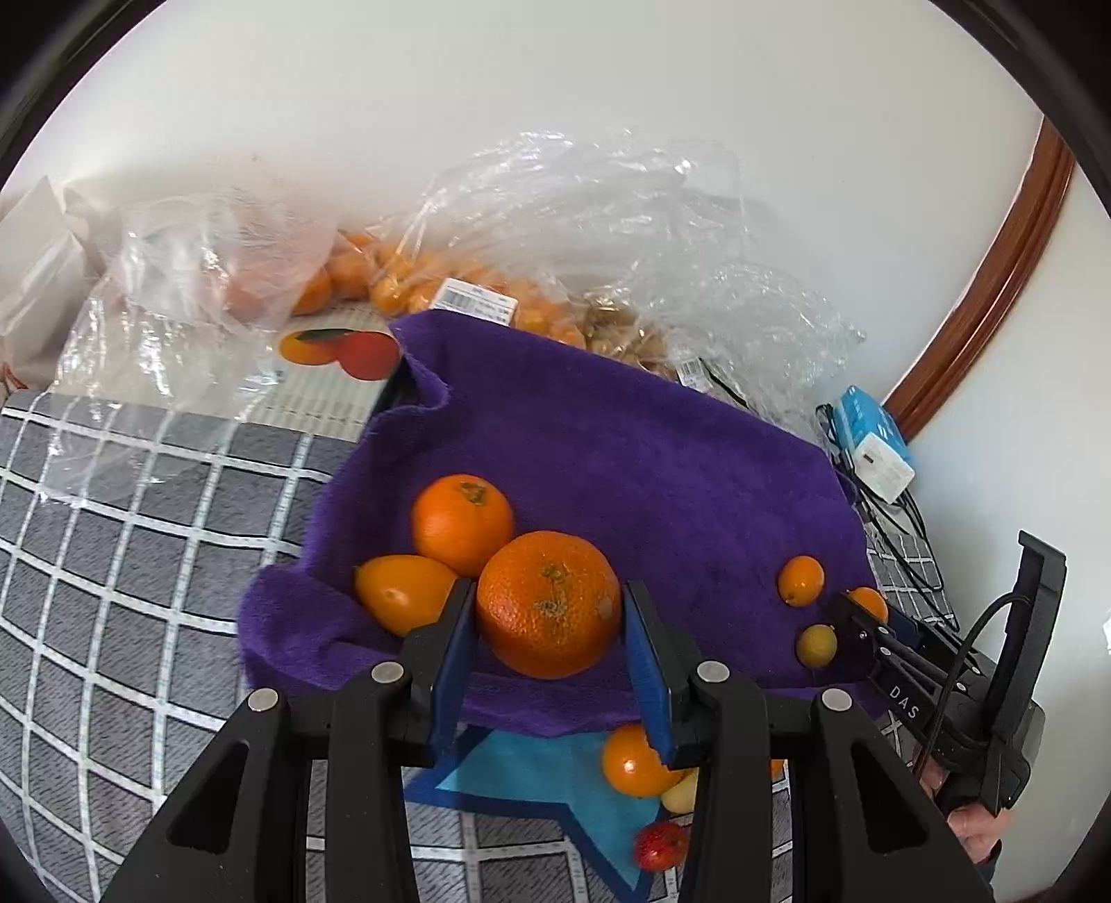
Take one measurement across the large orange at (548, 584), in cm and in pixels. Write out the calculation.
True size: about 4.0 cm
Edge pixels: (548, 531), (548, 678)
Apparent size = 678 - 531 = 147 px
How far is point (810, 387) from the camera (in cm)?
38.3
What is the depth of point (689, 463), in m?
0.28
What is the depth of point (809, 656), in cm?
19.6
